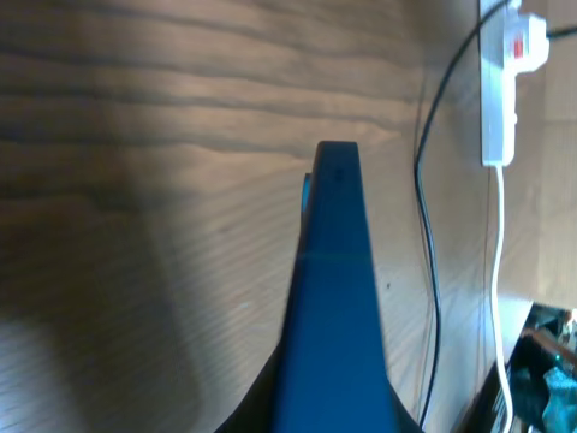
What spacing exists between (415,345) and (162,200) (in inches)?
10.46

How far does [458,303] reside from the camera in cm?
40.7

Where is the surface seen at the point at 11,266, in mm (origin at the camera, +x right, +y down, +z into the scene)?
(-74, 13, 112)

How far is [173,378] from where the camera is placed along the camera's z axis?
5.97 inches

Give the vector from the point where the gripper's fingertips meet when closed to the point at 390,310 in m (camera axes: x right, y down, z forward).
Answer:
(0.067, 0.036, 0.188)

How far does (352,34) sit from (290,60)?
0.060 meters

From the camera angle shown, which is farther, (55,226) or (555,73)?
(555,73)

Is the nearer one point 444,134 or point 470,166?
point 444,134

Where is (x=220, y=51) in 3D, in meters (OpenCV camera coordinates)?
(-0.026, -0.064, 0.155)

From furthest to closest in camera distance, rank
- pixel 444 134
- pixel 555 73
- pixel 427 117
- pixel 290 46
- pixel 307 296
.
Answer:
pixel 555 73
pixel 444 134
pixel 427 117
pixel 290 46
pixel 307 296

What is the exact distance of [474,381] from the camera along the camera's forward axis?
477 millimetres

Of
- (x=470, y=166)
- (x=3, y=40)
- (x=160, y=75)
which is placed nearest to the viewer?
(x=3, y=40)

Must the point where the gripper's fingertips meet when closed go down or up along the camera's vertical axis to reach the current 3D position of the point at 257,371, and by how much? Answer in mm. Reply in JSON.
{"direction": "down", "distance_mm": 38}

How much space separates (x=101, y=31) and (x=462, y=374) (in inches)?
18.62

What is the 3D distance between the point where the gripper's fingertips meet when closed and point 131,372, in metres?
0.079

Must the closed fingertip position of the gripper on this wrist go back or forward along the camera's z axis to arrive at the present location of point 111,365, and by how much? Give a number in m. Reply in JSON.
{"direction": "forward", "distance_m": 0.039}

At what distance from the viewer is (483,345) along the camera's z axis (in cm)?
50.0

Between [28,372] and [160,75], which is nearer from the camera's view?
[28,372]

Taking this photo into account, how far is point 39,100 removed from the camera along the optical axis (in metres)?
0.113

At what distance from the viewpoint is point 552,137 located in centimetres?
72.2

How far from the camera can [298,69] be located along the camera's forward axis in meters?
0.190

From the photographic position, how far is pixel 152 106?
13.7 centimetres

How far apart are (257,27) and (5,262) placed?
12.6 cm

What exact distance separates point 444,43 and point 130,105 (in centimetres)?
29.0

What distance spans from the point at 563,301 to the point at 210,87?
916mm

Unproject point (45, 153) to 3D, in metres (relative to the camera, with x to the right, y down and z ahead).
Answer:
(-0.067, -0.018, 0.115)

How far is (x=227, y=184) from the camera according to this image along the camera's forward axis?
0.536 ft
